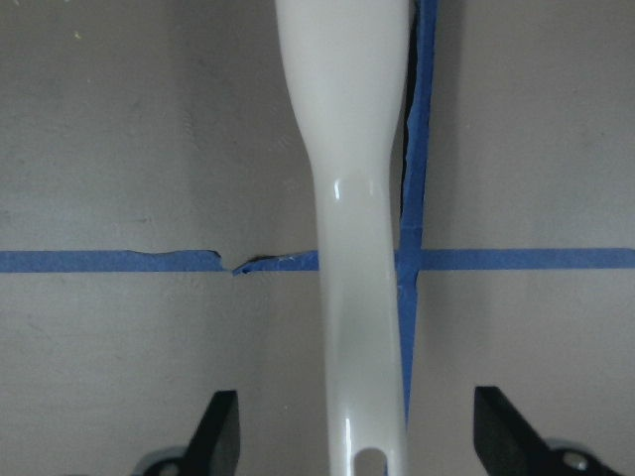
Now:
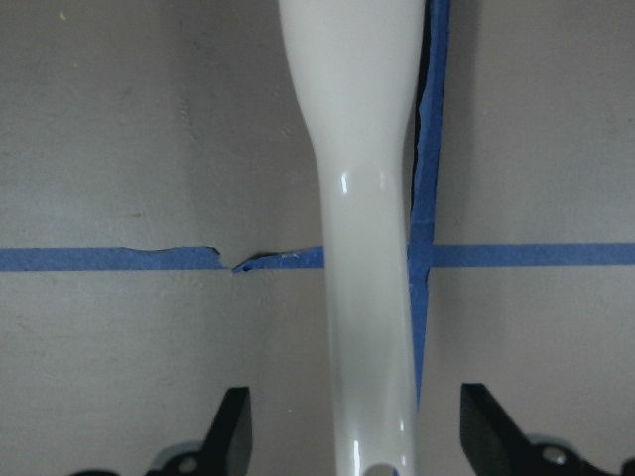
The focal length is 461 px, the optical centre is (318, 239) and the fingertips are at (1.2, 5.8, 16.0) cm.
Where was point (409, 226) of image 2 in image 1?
[398, 231]
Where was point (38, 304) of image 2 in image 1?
[47, 304]
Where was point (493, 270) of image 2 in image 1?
[478, 273]
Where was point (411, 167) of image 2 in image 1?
[400, 176]
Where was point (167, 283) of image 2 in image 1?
[170, 284]
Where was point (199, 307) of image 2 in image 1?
[201, 308]
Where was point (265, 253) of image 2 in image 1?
[263, 256]
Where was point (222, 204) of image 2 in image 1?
[223, 210]
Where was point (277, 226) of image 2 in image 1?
[275, 231]
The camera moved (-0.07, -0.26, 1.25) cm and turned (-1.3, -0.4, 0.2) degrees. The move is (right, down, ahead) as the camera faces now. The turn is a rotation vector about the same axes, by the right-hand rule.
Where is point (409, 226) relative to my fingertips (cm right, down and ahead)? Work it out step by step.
Match in image 1: (398, 231)
Lens distortion: small
Corrected for the turn = (398, 231) rotated by (1.3, 0.4, -0.2) degrees = (401, 220)
Disparity in x = 401 − 409 = -8 px, too small to triangulate
Depth by eye ≈ 19.0 cm
Right of the camera = (x − centre x) × depth ÷ focal length = (409 − 318) × 19.0 ÷ 461 = 3.8 cm
Down from the camera = (y − centre y) × depth ÷ focal length = (226 − 239) × 19.0 ÷ 461 = -0.5 cm
Offset = (right, down, depth) − fingertips = (3.8, -0.5, 19.0) − (1.2, 5.8, 16.0) = (2.6, -6.3, 3.0) cm
If I closed now, would that point be between the fingertips? no
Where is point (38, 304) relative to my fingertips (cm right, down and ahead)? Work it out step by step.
Match in image 1: (47, 304)
Lens distortion: small, but the shift is too small to rely on once the turn is undone
Depth by eye ≈ 19.6 cm
Right of the camera = (x − centre x) × depth ÷ focal length = (38 − 318) × 19.6 ÷ 461 = -11.9 cm
Down from the camera = (y − centre y) × depth ÷ focal length = (304 − 239) × 19.6 ÷ 461 = 2.8 cm
Offset = (right, down, depth) − fingertips = (-11.9, 2.8, 19.6) − (1.2, 5.8, 16.0) = (-13.1, -3.0, 3.6) cm
If I closed now, would that point be between the fingertips? no
